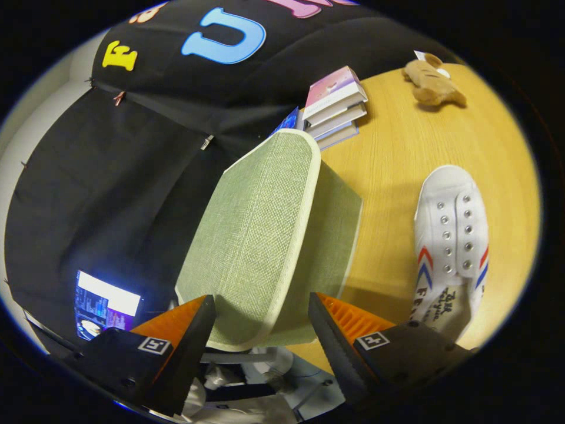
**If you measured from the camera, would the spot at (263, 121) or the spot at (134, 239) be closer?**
the spot at (134, 239)

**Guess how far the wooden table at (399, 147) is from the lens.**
27.8 centimeters

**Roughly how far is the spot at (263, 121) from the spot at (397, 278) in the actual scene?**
99.5 centimeters

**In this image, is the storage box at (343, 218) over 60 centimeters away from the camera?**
no

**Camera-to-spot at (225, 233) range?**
20.1 centimeters

